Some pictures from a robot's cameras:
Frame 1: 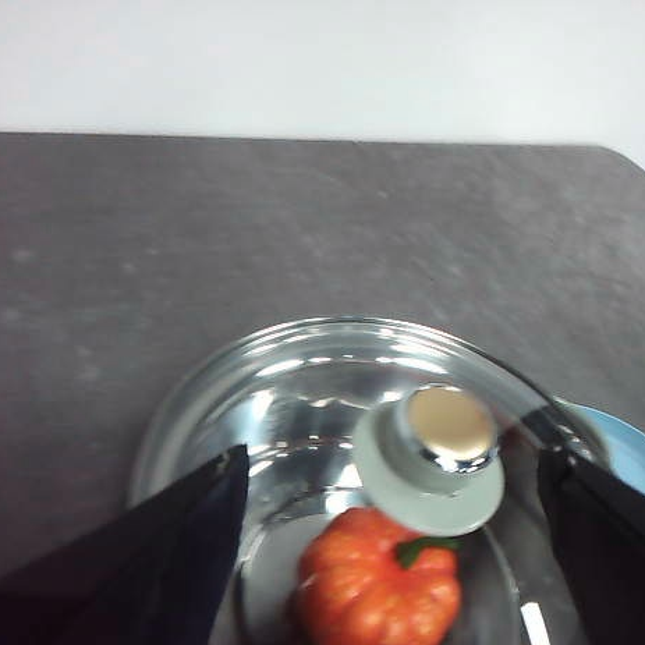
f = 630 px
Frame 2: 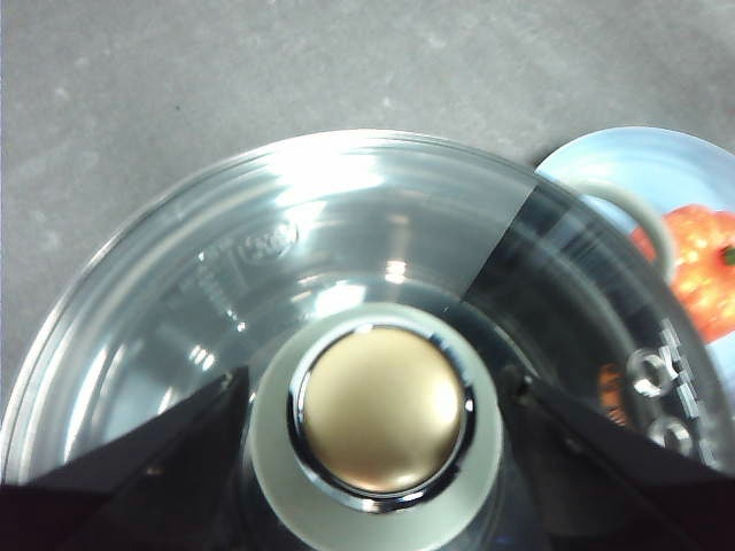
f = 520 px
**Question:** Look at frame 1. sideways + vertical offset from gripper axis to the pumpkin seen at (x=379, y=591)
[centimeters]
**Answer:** left 0.8, then down 13.4

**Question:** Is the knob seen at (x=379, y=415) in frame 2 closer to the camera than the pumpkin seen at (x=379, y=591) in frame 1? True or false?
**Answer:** True

